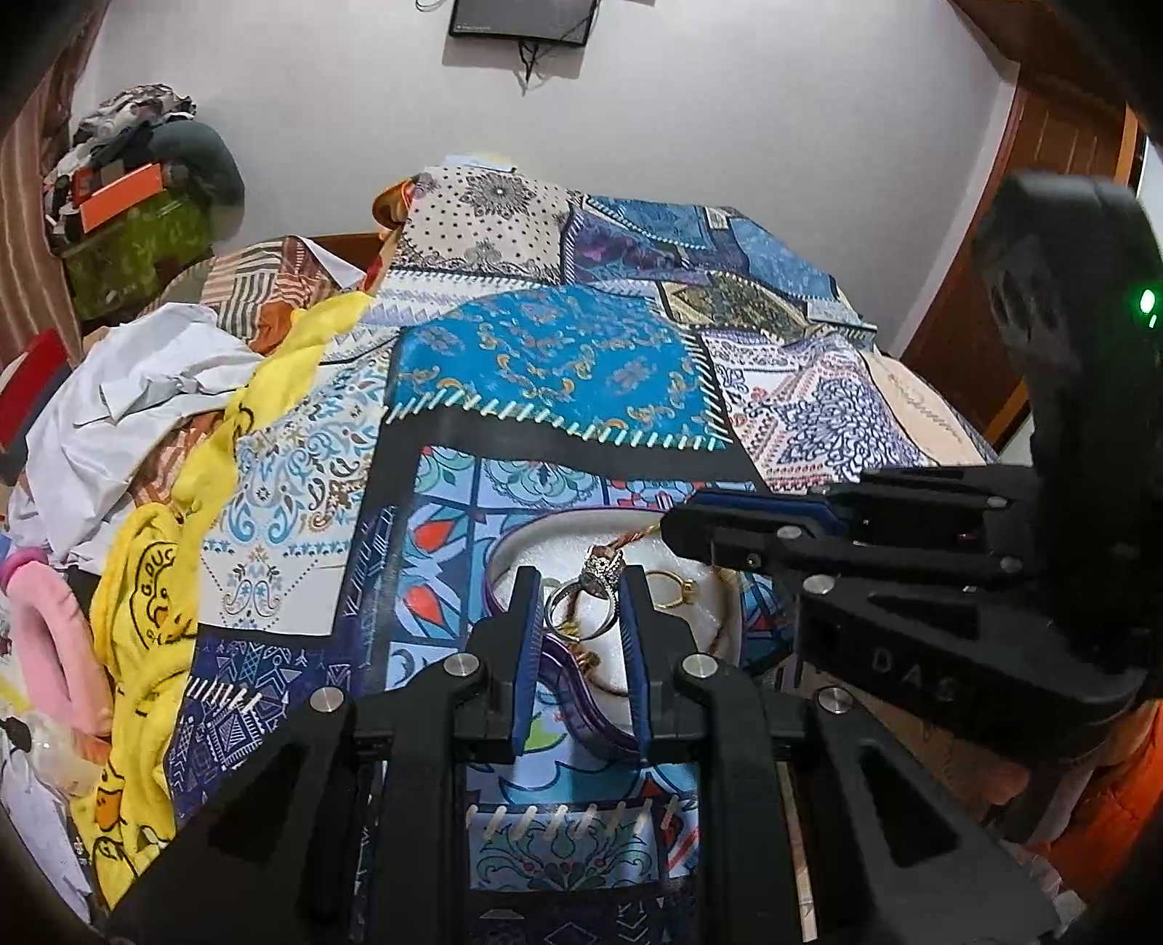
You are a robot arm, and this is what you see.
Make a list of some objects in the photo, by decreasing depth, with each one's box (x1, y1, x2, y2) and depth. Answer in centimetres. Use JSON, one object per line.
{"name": "patchwork bedsheet", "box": [165, 167, 992, 943], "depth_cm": 29.0}
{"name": "gold ring", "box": [645, 569, 699, 611], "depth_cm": 16.5}
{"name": "purple jewelry box", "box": [483, 507, 741, 763], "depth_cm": 13.8}

